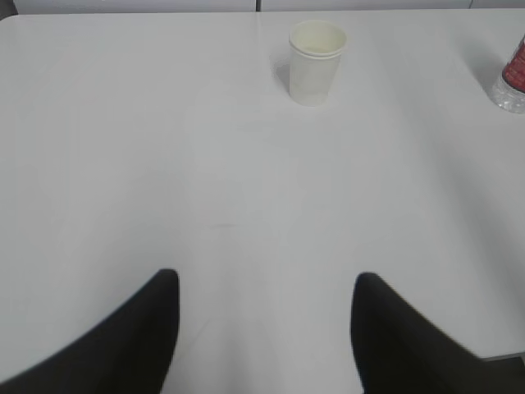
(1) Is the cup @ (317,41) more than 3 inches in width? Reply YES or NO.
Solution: NO.
